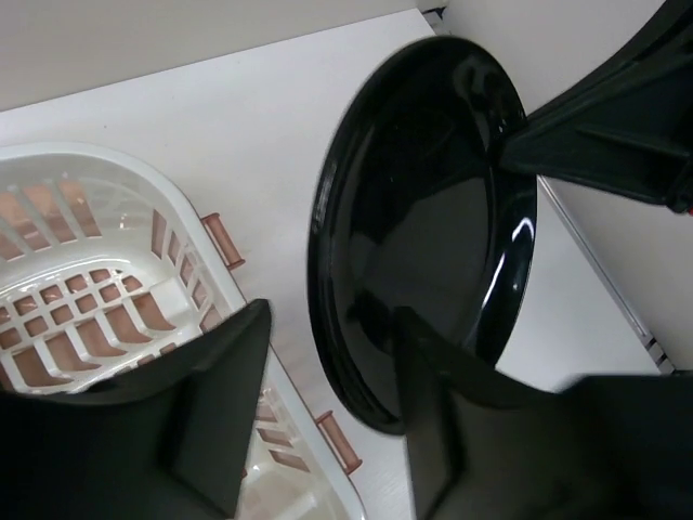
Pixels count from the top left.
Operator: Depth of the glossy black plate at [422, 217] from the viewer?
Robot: around 6.9 inches
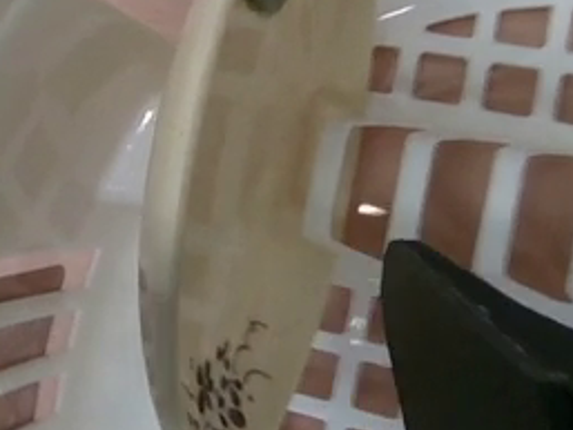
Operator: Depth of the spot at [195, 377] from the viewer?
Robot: around 6.9 inches
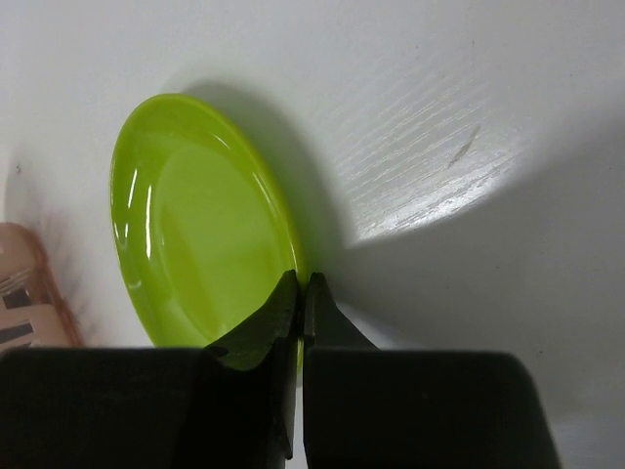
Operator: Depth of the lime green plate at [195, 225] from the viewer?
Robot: around 7.6 inches
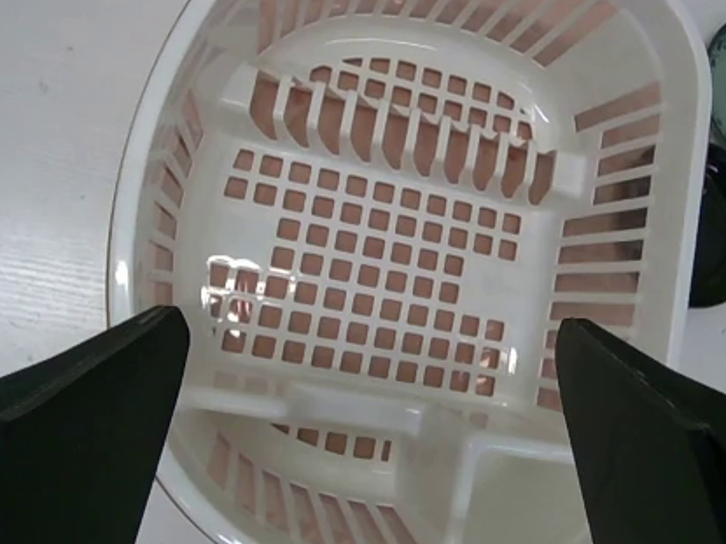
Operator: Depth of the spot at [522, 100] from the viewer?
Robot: around 22.1 inches
